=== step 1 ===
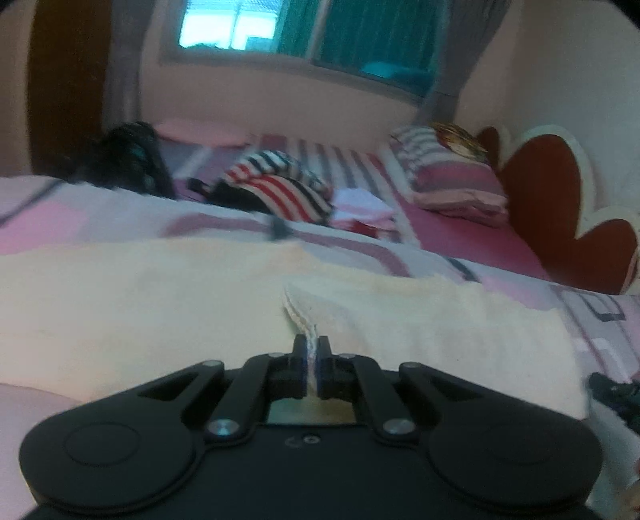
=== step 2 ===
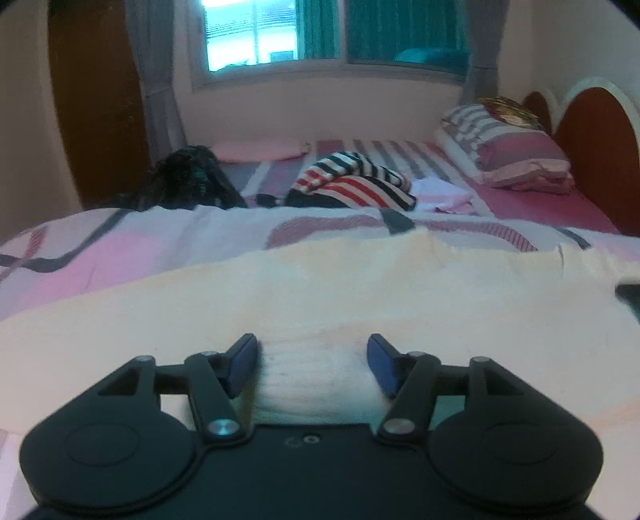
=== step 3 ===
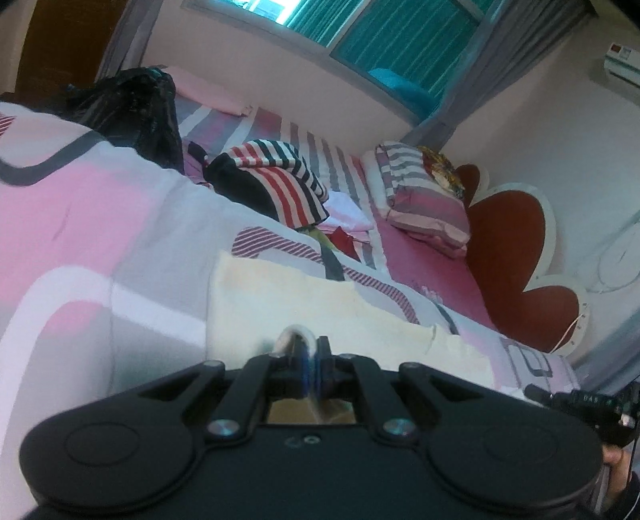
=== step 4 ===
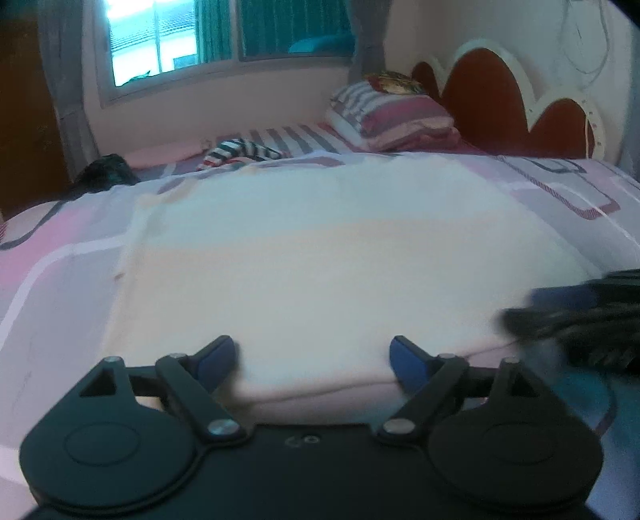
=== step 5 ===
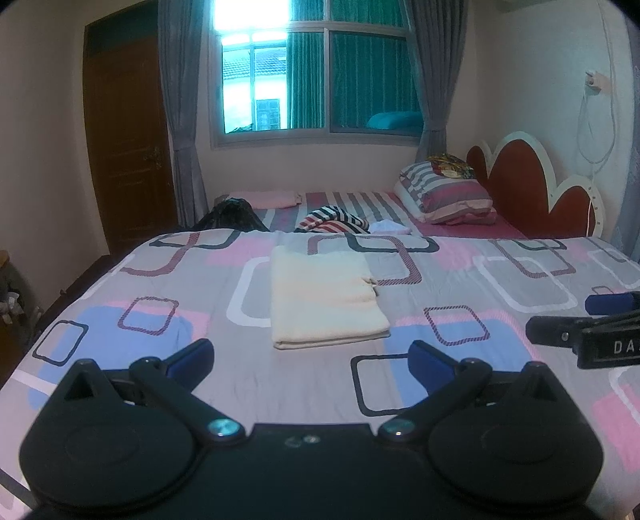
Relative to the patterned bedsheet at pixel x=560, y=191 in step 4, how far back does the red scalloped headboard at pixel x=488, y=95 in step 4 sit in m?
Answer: 0.734
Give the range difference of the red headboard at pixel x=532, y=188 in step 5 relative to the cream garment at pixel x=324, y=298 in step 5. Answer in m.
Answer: 0.942
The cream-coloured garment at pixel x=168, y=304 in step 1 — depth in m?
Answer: 0.194
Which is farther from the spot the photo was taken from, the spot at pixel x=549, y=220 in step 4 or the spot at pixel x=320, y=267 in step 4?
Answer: spot at pixel x=549, y=220 in step 4
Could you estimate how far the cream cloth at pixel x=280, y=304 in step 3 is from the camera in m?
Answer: 0.254
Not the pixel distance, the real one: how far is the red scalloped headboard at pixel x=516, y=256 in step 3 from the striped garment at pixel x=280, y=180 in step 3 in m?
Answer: 1.249
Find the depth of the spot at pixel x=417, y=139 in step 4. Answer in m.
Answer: 1.219
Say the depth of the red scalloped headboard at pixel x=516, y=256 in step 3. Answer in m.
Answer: 1.259
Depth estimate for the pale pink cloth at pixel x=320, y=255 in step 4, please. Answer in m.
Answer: 0.218
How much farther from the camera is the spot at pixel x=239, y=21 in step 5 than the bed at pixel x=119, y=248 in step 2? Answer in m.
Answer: 1.360
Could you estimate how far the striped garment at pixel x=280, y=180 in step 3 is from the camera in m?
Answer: 0.706
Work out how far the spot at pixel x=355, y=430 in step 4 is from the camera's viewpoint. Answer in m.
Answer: 0.061
